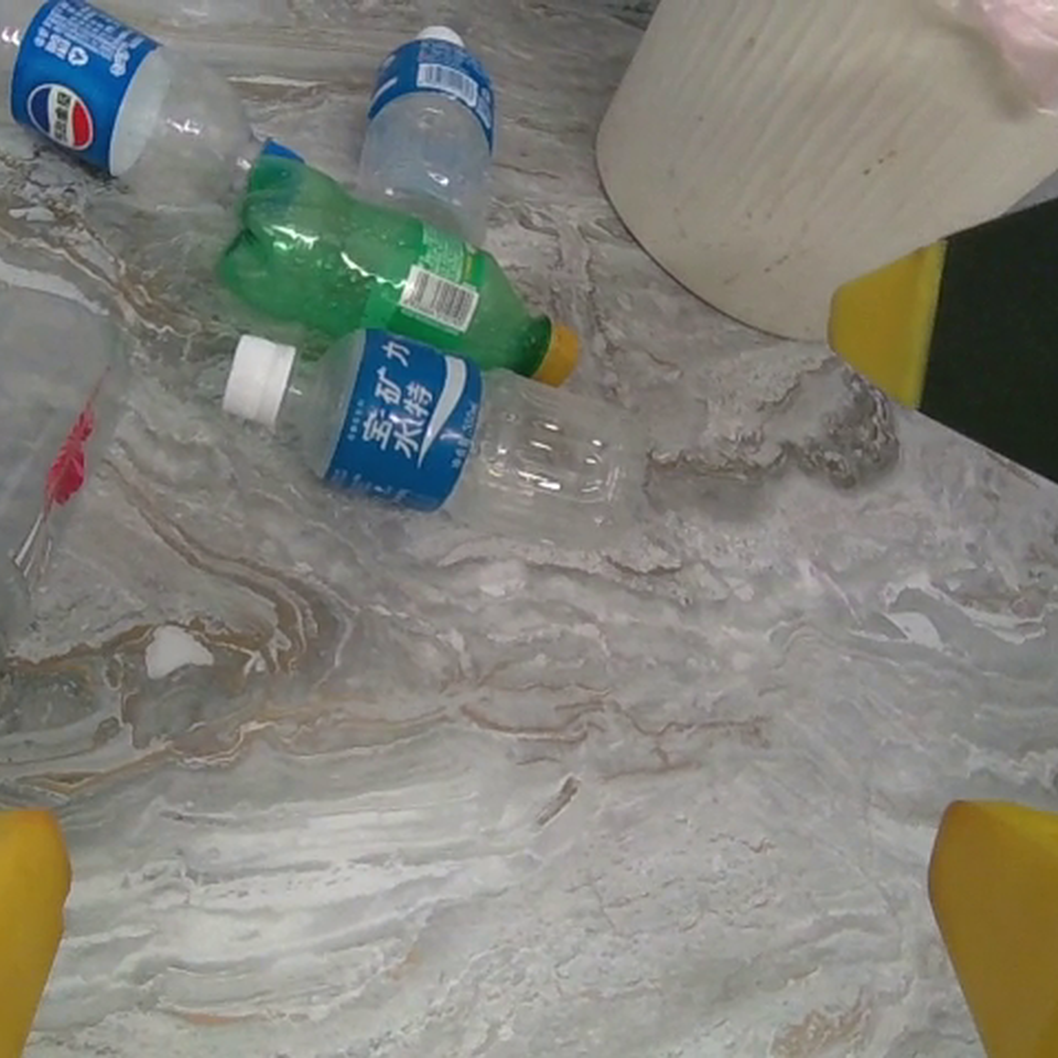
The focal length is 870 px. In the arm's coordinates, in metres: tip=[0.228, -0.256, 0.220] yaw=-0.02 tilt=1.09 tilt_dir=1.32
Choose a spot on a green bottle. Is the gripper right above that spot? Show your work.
Green bottle: pixel (331, 263)
Where the gripper would land: (213, 1009)
Gap right in the picture ≈ -0.008 m (as if seen from straight overhead; perspective puts the point's pixel right of the landing spot)
Gap up in the picture ≈ 0.254 m
Picture right, in the arm's axes = (cos(yaw), sin(yaw)) = (cos(-0.02), sin(-0.02)) = (1.000, -0.020)
Picture up, in the arm's axes = (-sin(yaw), cos(yaw)) = (0.020, 1.000)
Move = gap right × picture right + gap up × picture up = -0.008 × (1.000, -0.020) + 0.254 × (0.020, 1.000) = (-0.003, 0.254) m
Goal = tip + move = (0.228, -0.256) + (-0.003, 0.254) = (0.225, -0.002) m
Distance to move = √((-0.003)² + 0.254²) = 0.254 m
Lined up (within 0.02 m)? 0.254 ≥ 0.02, so no
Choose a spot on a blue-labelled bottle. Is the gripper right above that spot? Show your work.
Blue-labelled bottle: pixel (395, 419)
Where the gripper would land: (213, 1009)
Gap right in the picture ≈ 0.022 m
Gap up in the picture ≈ 0.180 m
Picture right, in the arm's axes = (cos(yaw), sin(yaw)) = (cos(-0.02), sin(-0.02)) = (1.000, -0.020)
Picture up, in the arm's axes = (-sin(yaw), cos(yaw)) = (0.020, 1.000)
Move = gap right × picture right + gap up × picture up = 0.022 × (1.000, -0.020) + 0.180 × (0.020, 1.000) = (0.026, 0.180) m
Goal = tip + move = (0.228, -0.256) + (0.026, 0.180) = (0.254, -0.076) m
Distance to move = √(0.026² + 0.180²) = 0.182 m
Lined up (within 0.02 m)? 0.182 ≥ 0.02, so no
